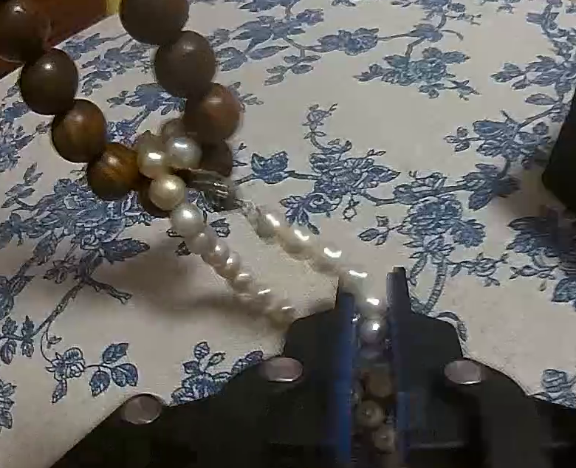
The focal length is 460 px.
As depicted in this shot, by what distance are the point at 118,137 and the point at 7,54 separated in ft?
0.413

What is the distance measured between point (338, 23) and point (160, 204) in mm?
170

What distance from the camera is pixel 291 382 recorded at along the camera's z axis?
85mm

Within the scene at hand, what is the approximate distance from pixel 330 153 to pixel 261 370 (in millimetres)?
109

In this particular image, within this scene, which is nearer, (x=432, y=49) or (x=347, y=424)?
(x=347, y=424)

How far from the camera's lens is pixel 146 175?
0.361 feet

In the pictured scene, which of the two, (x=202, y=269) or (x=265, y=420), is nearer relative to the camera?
(x=265, y=420)

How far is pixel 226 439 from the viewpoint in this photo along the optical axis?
0.070 m

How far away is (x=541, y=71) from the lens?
190mm

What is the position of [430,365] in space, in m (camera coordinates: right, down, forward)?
(0.027, 0.027, 0.084)

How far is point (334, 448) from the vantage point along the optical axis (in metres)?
0.072

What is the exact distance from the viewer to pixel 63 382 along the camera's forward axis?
137 mm

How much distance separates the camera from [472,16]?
0.223 meters

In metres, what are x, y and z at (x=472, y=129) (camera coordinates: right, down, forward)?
(0.076, -0.043, 0.175)

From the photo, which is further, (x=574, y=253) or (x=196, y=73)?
(x=574, y=253)

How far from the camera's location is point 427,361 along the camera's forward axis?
8.6cm

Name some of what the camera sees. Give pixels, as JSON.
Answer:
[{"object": "white pearl necklace", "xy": [227, 256]}]

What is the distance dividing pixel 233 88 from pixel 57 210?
0.325 feet
